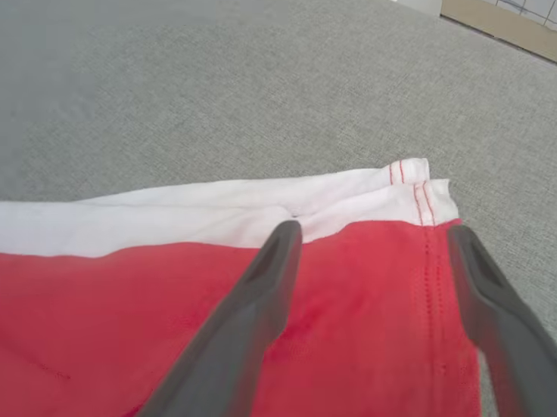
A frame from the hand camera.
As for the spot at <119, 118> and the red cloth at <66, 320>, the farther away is the spot at <119, 118>.
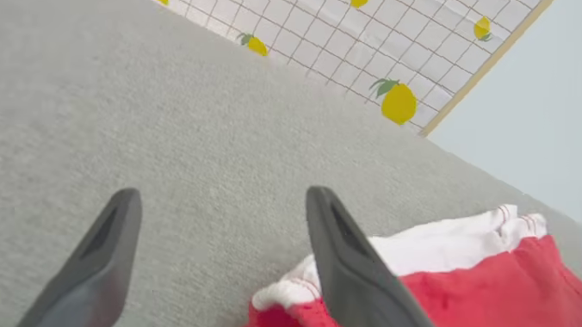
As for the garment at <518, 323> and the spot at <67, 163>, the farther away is the garment at <518, 323>.
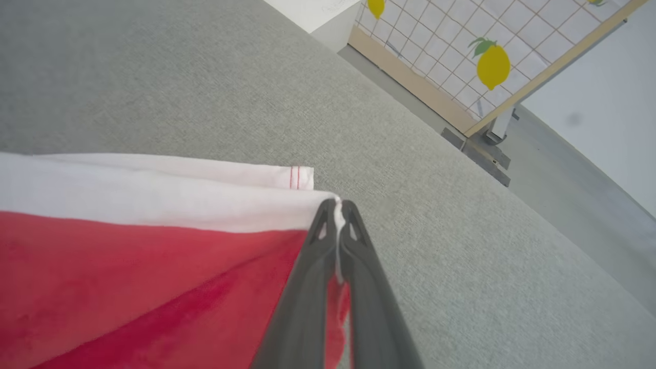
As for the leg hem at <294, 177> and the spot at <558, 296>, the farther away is the spot at <558, 296>.
